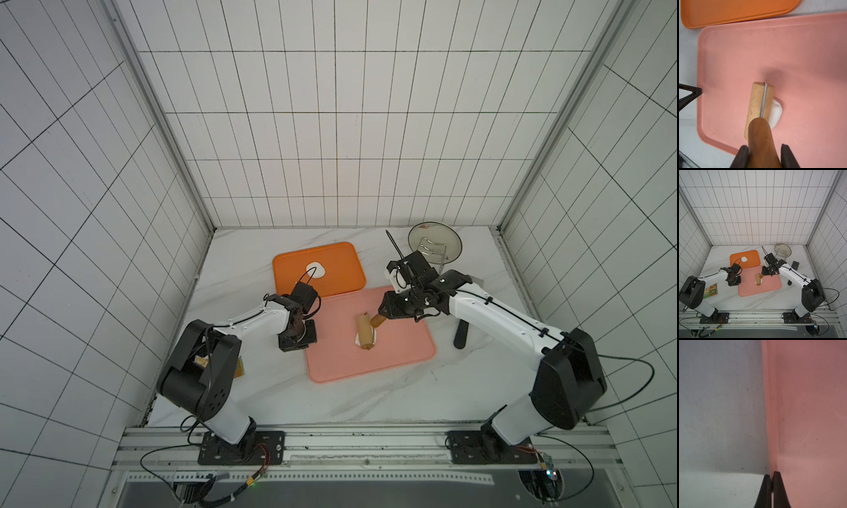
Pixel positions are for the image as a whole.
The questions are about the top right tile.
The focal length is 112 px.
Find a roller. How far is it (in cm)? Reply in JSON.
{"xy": [758, 108], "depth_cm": 17.6}
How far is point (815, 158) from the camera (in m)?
0.20
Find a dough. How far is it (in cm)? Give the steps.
Pixel: (776, 112)
Opposite edges: (773, 128), (778, 102)
Span in pixels = √((778 - 773)² + (128 - 102)²) = 26 px
Real span ≈ 4.8 cm
Distance from the camera = focal length × real span / span in pixels = 112 × 4.8 / 26 = 20.7 cm
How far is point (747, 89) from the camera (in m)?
0.24
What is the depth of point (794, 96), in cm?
20.6
